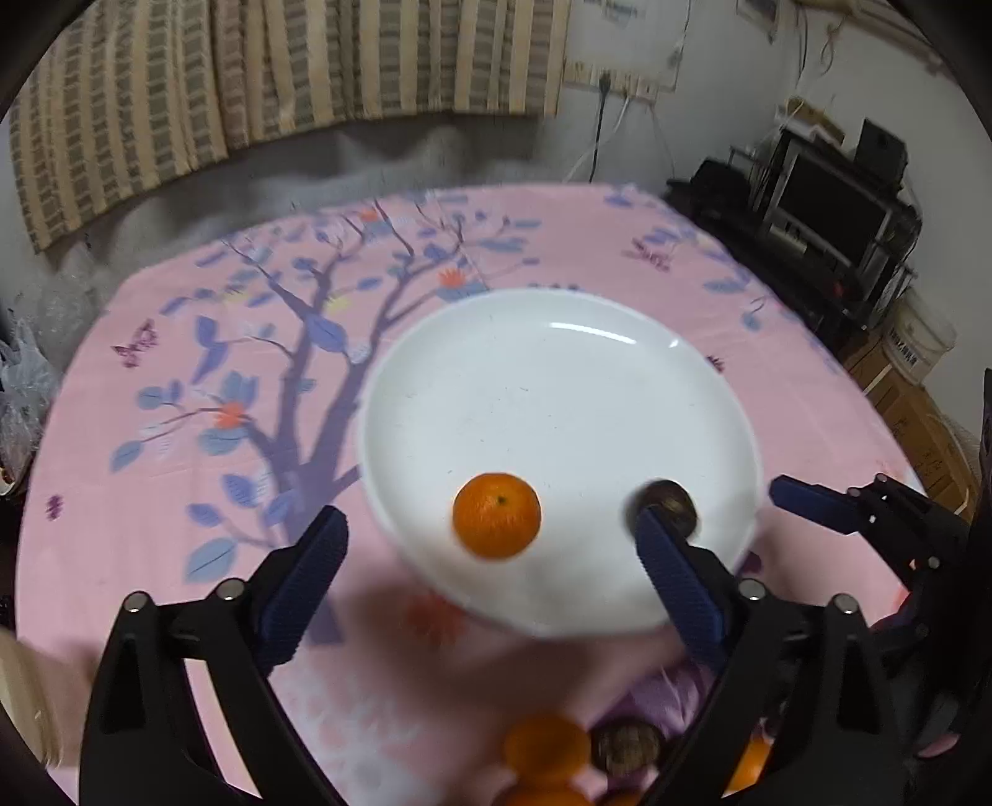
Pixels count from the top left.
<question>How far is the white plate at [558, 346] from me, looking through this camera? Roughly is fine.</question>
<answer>292 mm</answer>
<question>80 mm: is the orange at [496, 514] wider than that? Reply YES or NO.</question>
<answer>NO</answer>
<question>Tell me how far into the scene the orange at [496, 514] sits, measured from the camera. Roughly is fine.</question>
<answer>173 mm</answer>
